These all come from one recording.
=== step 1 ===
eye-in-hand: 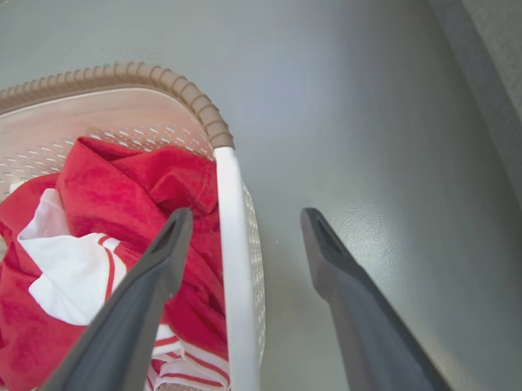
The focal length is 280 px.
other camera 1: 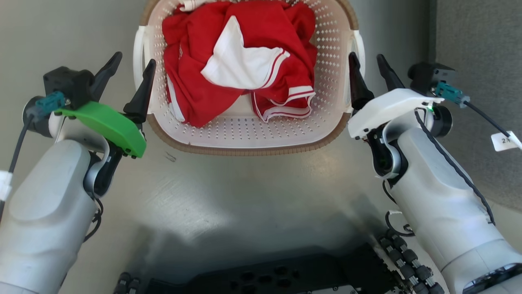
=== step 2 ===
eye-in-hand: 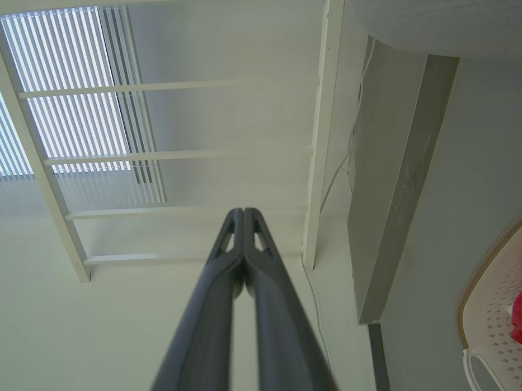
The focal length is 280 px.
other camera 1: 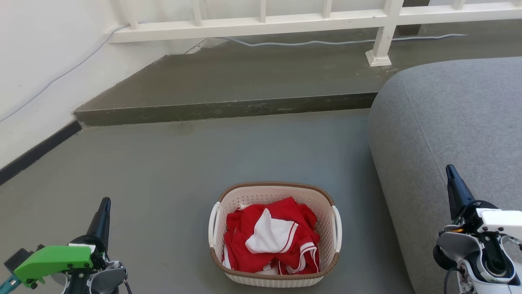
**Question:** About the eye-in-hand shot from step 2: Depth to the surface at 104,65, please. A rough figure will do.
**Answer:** 76 centimetres, roughly.

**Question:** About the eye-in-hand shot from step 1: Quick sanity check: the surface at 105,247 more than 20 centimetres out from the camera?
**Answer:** no

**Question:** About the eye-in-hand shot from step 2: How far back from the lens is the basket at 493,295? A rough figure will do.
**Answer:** About 43 centimetres.

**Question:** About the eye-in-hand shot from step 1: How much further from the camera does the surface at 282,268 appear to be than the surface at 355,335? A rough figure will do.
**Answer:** Close to 16 centimetres.

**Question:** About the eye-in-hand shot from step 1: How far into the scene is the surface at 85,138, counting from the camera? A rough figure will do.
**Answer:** Around 18 centimetres.

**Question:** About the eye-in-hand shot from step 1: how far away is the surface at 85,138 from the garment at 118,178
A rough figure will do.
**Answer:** That's roughly 4 centimetres.

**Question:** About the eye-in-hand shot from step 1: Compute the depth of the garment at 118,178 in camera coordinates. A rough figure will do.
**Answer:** I'd estimate 18 centimetres.

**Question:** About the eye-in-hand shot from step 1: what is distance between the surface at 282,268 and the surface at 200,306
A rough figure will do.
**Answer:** Just about 7 centimetres.

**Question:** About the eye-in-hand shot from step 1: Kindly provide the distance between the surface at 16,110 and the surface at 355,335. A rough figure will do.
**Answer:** About 22 centimetres, straight-line.

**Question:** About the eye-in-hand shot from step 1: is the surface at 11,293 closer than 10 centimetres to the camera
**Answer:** no

